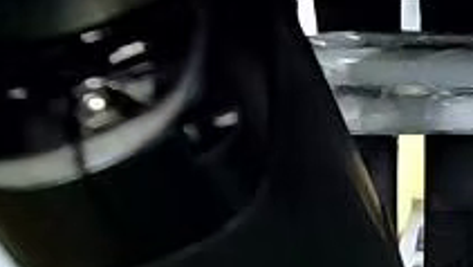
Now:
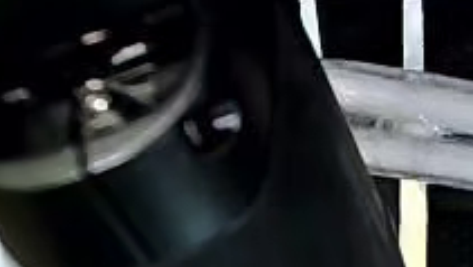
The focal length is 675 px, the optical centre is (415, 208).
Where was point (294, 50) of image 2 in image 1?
on the gripper
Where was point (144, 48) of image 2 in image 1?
on the gripper
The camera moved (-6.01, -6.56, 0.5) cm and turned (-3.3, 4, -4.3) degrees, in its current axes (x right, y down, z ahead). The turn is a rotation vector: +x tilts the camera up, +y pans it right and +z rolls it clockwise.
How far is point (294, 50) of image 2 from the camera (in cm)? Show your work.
Match in image 1: it moves with the camera, so can't triangulate
Depth by eye ≈ 6.5 cm
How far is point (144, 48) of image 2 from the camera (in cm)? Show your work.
Match in image 1: it moves with the camera, so can't triangulate
Depth by eye ≈ 5.7 cm
